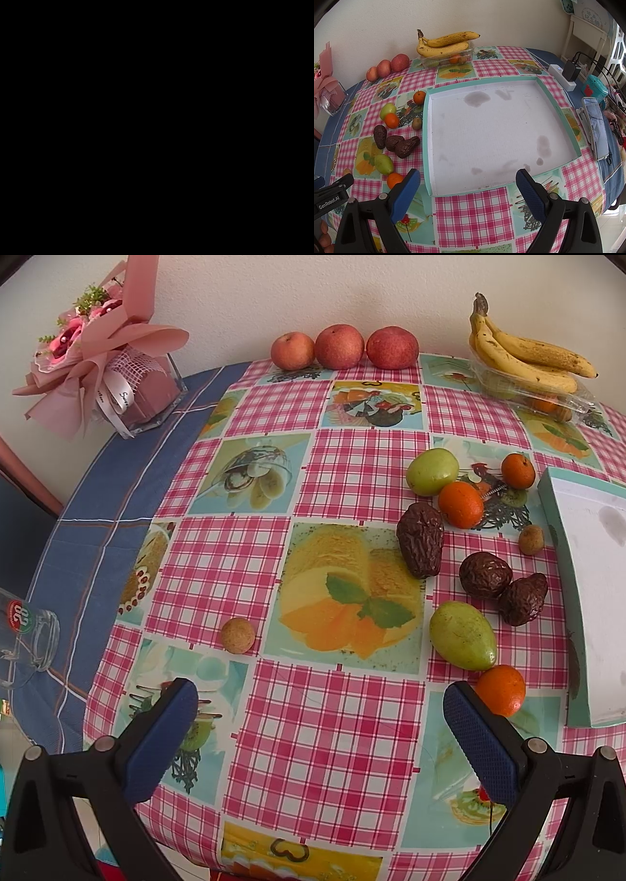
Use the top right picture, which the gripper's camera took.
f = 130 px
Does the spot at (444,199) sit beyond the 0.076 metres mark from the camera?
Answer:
yes
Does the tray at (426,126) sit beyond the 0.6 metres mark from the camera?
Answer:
no
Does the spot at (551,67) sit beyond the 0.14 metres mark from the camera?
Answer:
yes
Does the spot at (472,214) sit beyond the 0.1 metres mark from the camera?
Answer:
yes
